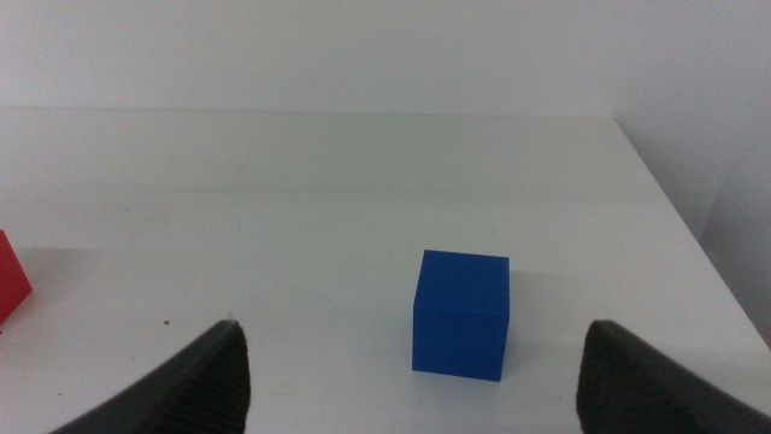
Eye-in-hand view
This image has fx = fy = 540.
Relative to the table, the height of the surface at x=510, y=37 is 3 inches.
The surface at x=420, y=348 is 1 inch above the table.
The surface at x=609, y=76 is 2 inches above the table.
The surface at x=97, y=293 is 0 inches above the table.
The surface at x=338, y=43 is 3 inches above the table.
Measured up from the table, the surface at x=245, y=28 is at 3 inches.
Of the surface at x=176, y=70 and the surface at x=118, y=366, the surface at x=176, y=70 is higher.
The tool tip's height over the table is 6 inches.
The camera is 10 inches above the table.
